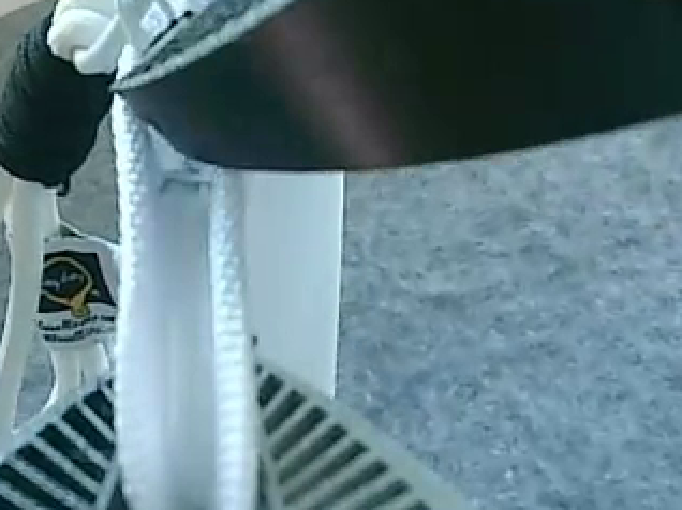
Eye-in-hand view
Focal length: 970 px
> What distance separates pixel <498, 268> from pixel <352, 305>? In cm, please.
5.5 centimetres
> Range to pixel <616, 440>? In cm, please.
31.6 centimetres
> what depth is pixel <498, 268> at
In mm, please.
365 millimetres
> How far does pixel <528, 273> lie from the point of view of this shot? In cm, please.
36.3 centimetres
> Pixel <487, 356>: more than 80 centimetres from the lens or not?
no
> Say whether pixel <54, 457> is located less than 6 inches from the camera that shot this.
yes
